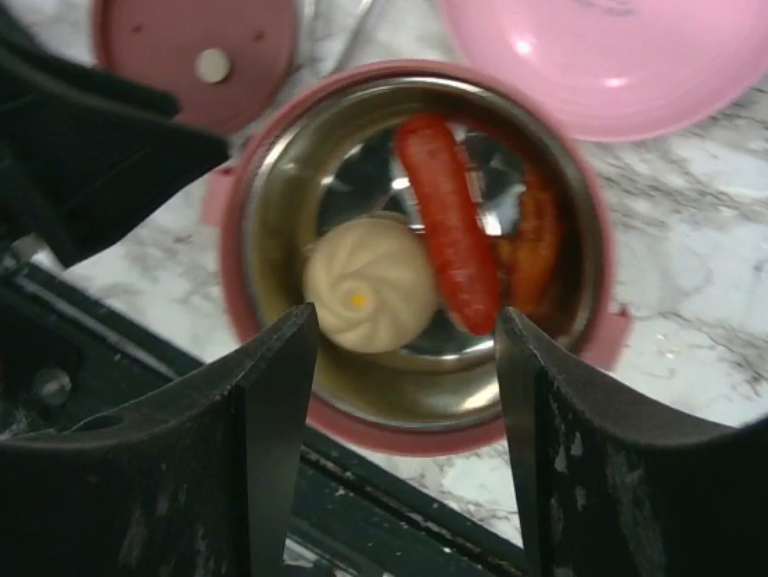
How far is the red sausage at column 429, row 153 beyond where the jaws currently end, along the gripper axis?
3.4 in.
